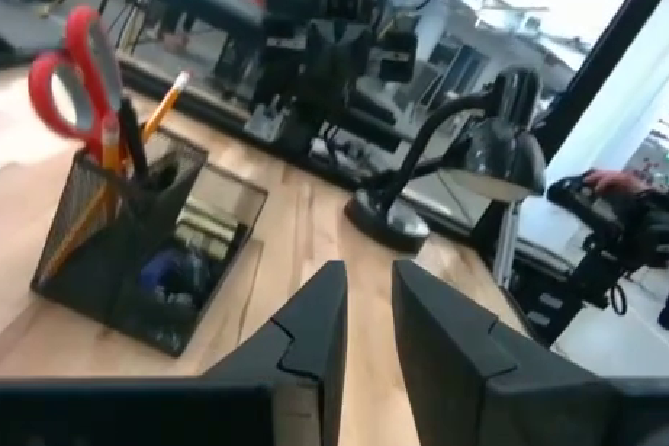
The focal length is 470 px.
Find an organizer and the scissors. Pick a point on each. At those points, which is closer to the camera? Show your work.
Organizer: pixel (89, 279), depth: about 25.9 cm
Scissors: pixel (80, 64), depth: about 22.8 cm
Comparison: 22.8 < 25.9
Answer: scissors
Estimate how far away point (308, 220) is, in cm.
44.4
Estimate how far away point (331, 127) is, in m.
0.693
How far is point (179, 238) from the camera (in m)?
0.320
